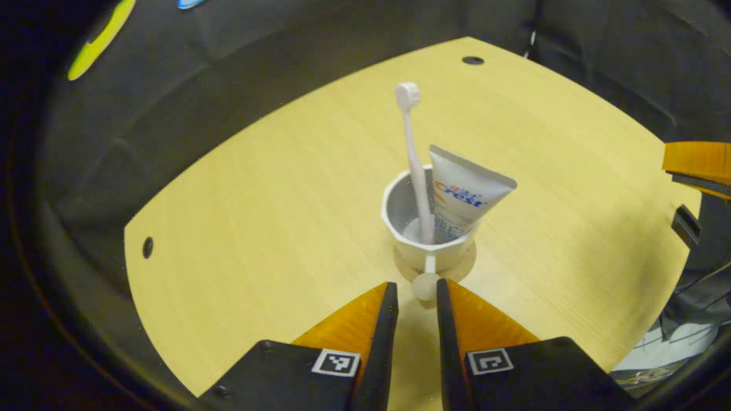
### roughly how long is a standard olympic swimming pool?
an olympic swimming pool is 50 metres long.

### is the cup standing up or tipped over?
the cup is standing upright.

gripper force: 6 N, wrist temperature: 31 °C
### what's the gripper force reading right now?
6 N

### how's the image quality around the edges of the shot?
the edges are dark and the view is curved like a wide-angle lens.

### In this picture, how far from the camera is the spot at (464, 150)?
394 millimetres

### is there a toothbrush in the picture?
yes, there is

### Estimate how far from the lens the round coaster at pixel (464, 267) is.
295 millimetres

